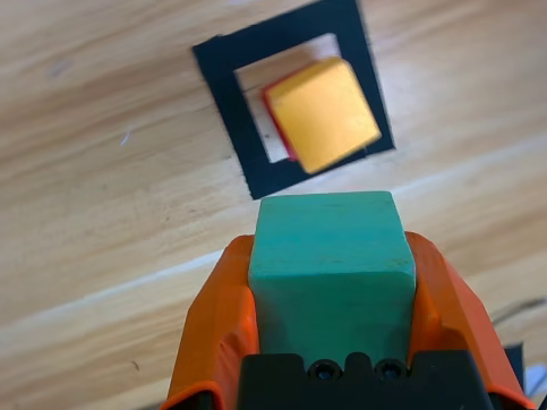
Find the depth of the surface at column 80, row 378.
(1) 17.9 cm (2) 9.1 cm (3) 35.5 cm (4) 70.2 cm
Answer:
(3) 35.5 cm
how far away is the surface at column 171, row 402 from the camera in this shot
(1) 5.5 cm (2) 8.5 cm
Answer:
(2) 8.5 cm
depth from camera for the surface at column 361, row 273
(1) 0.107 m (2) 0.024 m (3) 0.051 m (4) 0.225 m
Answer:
(1) 0.107 m
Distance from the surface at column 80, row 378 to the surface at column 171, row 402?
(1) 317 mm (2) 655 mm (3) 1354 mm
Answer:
(1) 317 mm
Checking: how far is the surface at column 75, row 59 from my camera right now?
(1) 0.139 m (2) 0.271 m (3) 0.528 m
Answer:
(2) 0.271 m
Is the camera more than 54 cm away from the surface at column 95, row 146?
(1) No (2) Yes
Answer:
(1) No
